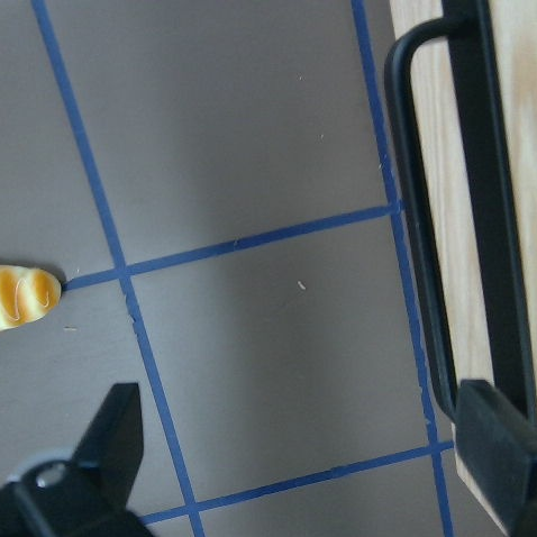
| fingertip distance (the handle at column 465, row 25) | 168 mm. |
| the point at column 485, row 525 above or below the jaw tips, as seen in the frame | Below. |
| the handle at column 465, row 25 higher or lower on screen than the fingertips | Higher. |
